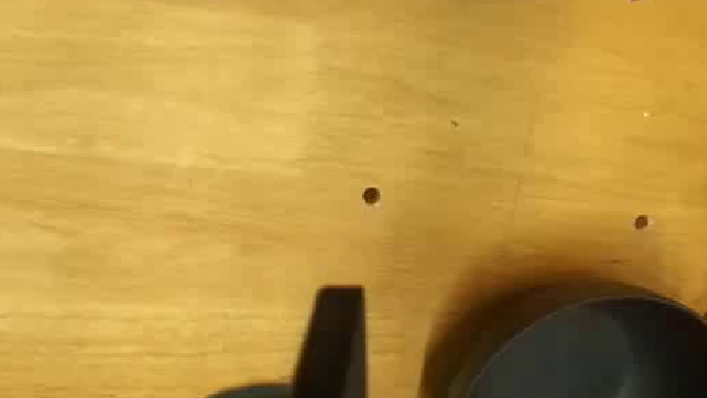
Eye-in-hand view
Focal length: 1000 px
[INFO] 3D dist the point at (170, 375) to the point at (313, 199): 12.1 cm.
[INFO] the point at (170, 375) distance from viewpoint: 53.8 cm.
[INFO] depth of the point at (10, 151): 48.8 cm.
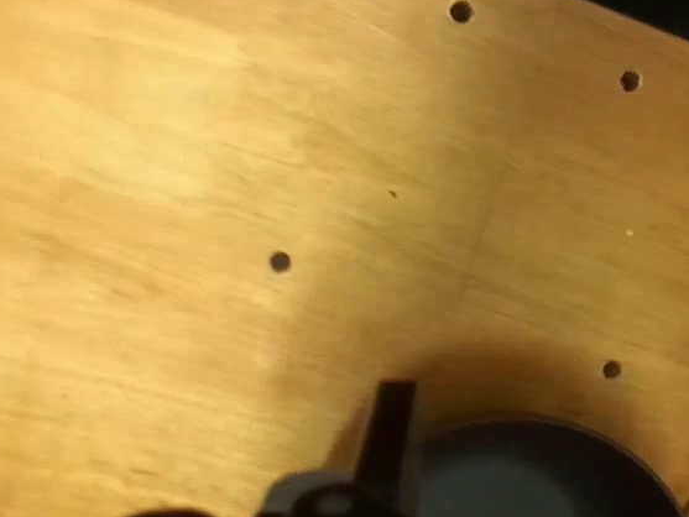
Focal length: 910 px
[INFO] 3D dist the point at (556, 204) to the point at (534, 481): 13.0 cm.
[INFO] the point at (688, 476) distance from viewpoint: 41.6 cm.
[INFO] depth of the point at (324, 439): 41.8 cm.
